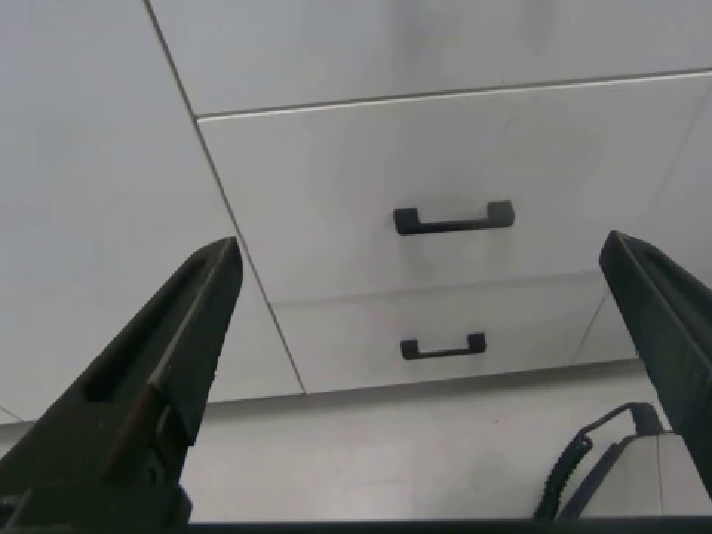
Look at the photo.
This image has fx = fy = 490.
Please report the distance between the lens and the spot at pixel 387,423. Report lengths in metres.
About 0.705 m
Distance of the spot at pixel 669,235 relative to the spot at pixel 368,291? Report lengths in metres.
About 0.306 m
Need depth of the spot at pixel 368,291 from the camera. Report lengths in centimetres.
About 49.2 cm
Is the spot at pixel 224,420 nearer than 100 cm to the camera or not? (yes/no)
Yes
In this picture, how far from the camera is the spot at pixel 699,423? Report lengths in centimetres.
About 8.4 cm
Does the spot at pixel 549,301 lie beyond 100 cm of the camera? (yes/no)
No
